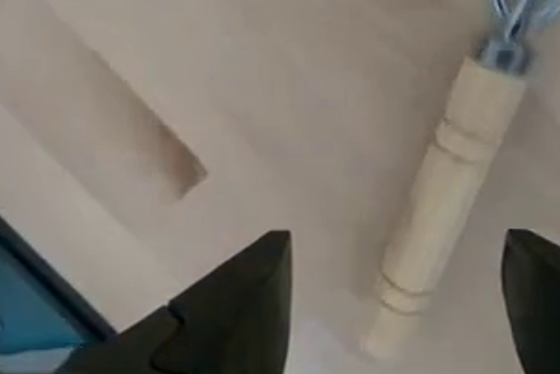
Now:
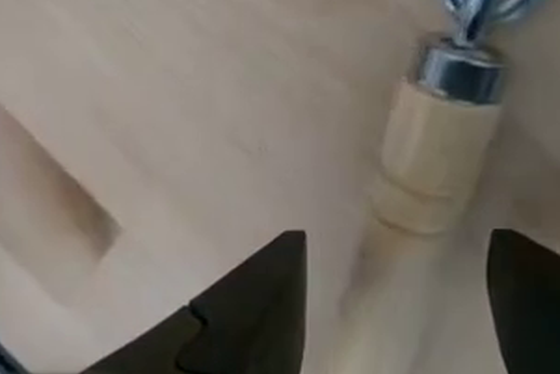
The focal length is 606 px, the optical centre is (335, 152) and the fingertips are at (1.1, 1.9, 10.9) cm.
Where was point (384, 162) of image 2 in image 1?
[453, 115]
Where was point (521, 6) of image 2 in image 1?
[548, 17]
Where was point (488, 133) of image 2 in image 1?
[518, 98]
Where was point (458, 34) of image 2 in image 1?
[505, 33]
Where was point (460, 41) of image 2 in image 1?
[506, 38]
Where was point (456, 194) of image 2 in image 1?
[493, 139]
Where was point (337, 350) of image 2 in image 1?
[403, 248]
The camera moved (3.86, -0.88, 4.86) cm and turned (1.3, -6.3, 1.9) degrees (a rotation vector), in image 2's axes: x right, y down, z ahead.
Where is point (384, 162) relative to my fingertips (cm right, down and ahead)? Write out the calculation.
In image 1: (453, 115)
Lens distortion: small
With the camera's turn undone = (453, 115) rotated by (-1.3, 6.3, -1.9) degrees = (523, 123)
Parallax in x = 523 - 384 = 139 px
Pixels from centre = 523 - 335 = 188 px
Depth = (focal length · move right - pixels from centre · move ahead) / parallax = (606 · 3.86 - 188 · 4.86) / 139 = (2339.16 - 913.68) / 139 = 1425.48 / 139 = 10.3 cm
Right of the camera = (x - centre x) · depth / focal length = (384 - 335) · 10.3 / 606 = 0.8 cm
Down from the camera = (y - centre y) · depth / focal length = (162 - 152) · 10.3 / 606 = 0.2 cm
From the fingertips = (right, down, depth) - fingertips = (0.8, 0.2, 10.3) - (1.1, 1.9, 10.9) = (-0.3, -1.7, -0.6) cm
Is that point where the fingertips would close? maybe
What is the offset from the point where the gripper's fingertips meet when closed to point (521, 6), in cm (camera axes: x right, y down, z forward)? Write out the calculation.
In image 1: (548, 17)
Lens distortion: small
With the camera's turn undone = (548, 17) rotated by (-1.3, 6.3, -1.9) degrees = (620, 17)
Parallax in x = 620 - 521 = 99 px
Pixels from centre = 620 - 335 = 285 px
Depth = (focal length · move right - pixels from centre · move ahead) / parallax = (606 · 3.86 - 285 · 4.86) / 99 = (2339.16 - 1385.1) / 99 = 954.06 / 99 = 9.6 cm
Right of the camera = (x - centre x) · depth / focal length = (521 - 335) · 9.6 / 606 = 2.9 cm
Down from the camera = (y - centre y) · depth / focal length = (6 - 152) · 9.6 / 606 = -2.3 cm
From the fingertips = (right, down, depth) - fingertips = (2.9, -2.3, 9.6) - (1.1, 1.9, 10.9) = (1.8, -4.2, -1.3) cm
Is that point where the fingertips would close? no
